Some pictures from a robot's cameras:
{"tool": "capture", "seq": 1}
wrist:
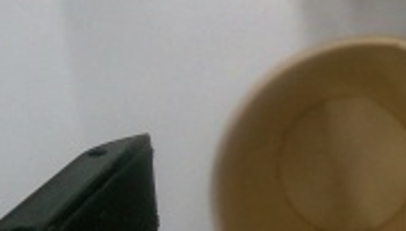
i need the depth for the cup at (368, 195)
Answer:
183 mm
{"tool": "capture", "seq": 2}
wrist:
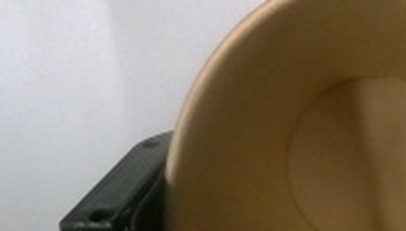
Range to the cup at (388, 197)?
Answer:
124 mm
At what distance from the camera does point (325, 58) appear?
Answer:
96 mm
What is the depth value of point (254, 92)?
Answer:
88 mm
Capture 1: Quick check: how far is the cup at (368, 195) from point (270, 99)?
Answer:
78 mm
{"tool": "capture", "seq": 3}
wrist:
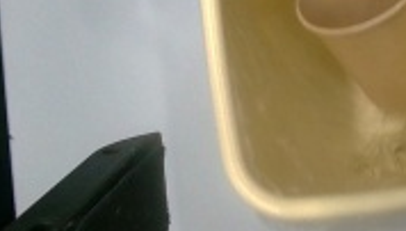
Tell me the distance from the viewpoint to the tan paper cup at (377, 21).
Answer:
224 mm
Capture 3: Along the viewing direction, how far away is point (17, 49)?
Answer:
392 mm
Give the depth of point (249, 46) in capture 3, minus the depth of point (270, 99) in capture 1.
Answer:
91 mm
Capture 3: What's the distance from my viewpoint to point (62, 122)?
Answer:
375 mm
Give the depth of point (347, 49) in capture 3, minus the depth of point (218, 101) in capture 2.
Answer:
168 mm
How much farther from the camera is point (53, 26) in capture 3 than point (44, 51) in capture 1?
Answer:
172 mm
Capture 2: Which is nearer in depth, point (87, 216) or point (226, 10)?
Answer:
point (87, 216)
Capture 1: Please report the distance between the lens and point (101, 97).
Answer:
211 mm
